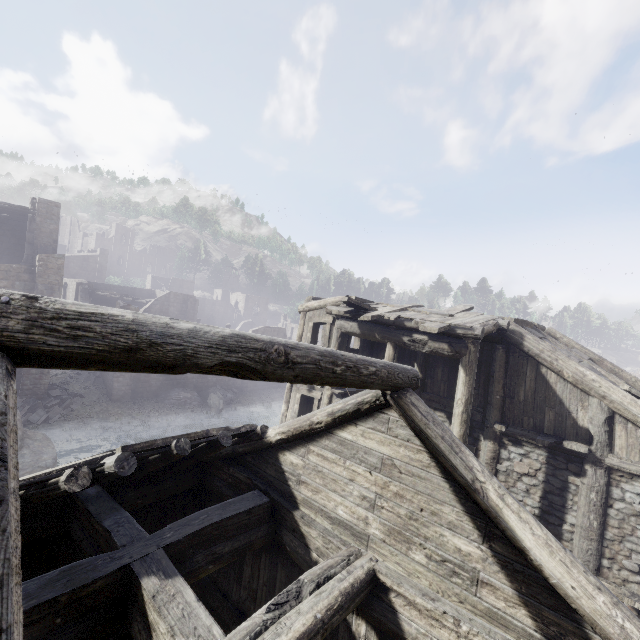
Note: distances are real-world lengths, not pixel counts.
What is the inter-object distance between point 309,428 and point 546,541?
351cm

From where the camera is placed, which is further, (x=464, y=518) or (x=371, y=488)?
(x=371, y=488)

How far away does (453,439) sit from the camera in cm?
443

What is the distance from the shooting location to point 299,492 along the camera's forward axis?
5.80 metres

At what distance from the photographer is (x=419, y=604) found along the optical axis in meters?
4.17

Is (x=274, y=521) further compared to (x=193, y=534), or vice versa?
(x=274, y=521)

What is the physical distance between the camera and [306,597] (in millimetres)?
3955

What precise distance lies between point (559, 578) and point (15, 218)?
35405 millimetres

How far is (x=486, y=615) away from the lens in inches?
151

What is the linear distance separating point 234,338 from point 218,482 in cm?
564

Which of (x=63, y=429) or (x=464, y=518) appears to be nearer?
(x=464, y=518)

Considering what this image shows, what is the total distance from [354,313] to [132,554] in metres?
8.09

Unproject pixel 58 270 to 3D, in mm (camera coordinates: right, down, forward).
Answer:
(-16459, -3116, 20141)

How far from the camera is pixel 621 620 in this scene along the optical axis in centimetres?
310

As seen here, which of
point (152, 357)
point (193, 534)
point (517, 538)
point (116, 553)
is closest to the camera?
point (152, 357)

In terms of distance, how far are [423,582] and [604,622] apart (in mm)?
1914

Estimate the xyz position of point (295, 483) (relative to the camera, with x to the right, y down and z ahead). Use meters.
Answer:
(-0.45, 3.01, 5.89)

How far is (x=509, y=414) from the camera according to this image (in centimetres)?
938

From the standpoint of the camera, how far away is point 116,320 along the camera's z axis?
2119 mm

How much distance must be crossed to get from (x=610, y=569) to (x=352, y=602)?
7622 millimetres

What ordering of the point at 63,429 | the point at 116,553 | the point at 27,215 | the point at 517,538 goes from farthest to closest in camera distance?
the point at 27,215 > the point at 63,429 > the point at 116,553 > the point at 517,538

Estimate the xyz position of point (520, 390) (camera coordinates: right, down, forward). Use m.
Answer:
(5.80, 2.04, 9.25)

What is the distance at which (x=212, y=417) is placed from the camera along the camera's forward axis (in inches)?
1016
